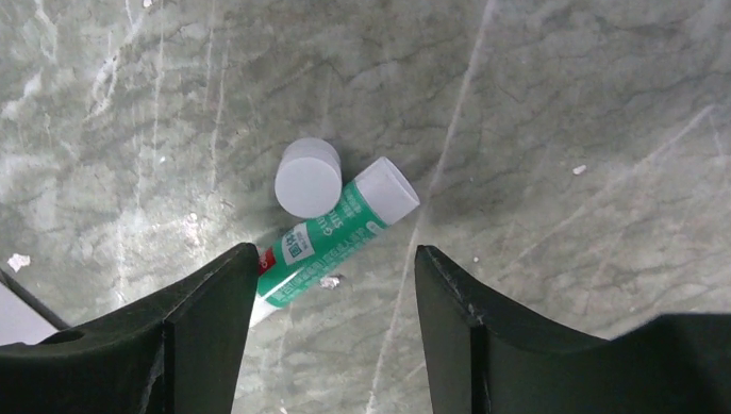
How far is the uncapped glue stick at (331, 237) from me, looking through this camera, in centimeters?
14.6 cm.
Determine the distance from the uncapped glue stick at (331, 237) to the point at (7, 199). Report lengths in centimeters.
11.2 cm.
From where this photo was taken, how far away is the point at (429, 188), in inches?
6.4 in.
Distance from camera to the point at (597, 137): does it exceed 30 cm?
No.
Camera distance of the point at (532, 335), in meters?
0.074 m.
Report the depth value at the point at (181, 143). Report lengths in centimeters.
14.9 cm.
